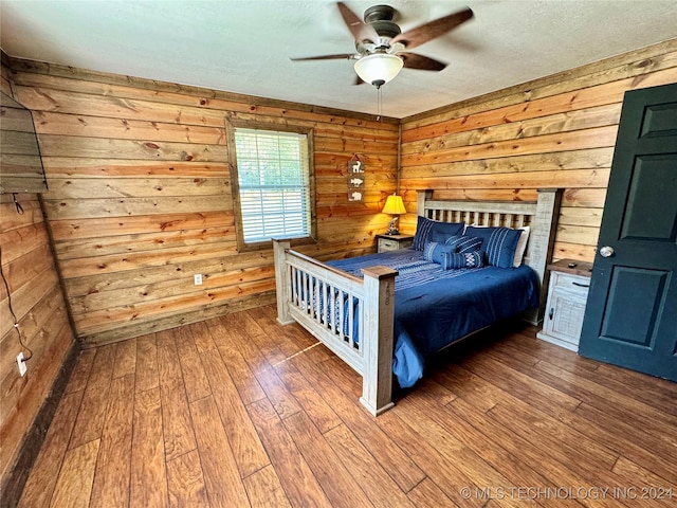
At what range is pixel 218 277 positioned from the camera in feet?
10.9

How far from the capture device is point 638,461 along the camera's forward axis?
5.02ft

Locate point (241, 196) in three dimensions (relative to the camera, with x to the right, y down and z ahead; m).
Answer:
(-1.09, -0.65, 3.34)

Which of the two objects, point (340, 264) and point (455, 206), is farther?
point (455, 206)

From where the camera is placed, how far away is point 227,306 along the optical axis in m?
3.43

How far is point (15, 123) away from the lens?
188 cm

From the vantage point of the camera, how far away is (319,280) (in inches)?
96.1

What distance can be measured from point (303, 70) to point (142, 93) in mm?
1477

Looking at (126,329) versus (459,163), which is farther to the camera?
(459,163)

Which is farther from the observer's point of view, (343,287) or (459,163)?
(459,163)

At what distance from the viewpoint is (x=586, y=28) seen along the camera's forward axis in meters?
1.95

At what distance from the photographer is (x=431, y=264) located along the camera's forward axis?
3115 millimetres

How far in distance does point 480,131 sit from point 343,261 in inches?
86.4

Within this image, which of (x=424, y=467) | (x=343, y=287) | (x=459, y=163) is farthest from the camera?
(x=459, y=163)

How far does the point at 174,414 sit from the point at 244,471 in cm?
71

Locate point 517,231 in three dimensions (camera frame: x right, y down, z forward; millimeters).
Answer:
(1807, -229, 2992)

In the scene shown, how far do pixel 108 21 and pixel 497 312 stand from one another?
11.2ft

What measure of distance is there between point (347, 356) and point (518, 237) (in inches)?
84.0

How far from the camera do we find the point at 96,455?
162 cm

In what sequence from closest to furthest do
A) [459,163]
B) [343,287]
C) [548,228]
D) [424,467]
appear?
[424,467]
[343,287]
[548,228]
[459,163]

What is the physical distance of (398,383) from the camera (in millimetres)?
2107

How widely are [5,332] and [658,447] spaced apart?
3.51 meters

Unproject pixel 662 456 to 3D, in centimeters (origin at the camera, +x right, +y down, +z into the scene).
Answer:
(170, 106, 156)
